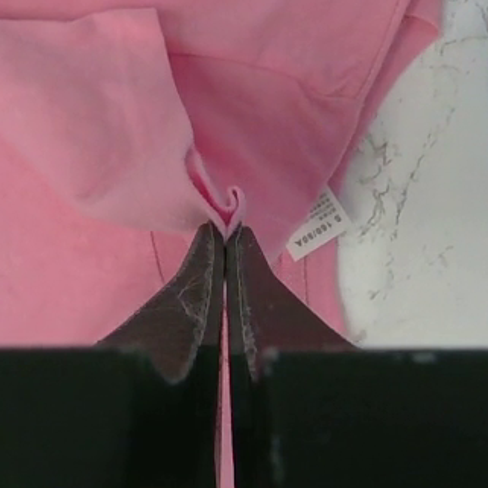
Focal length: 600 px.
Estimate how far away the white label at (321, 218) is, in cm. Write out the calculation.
Real span ≈ 2.8 cm
Endpoints: (288, 241), (340, 206)
Apparent span = √((340 − 288)² + (241 − 206)²) = 63 px
Distance from the camera = focal length × real span ÷ apparent span = 600 × 2.8 ÷ 63 = 26.7 cm
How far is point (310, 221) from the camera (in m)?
0.27
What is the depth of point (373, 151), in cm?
26.9
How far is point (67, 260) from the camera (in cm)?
27.7
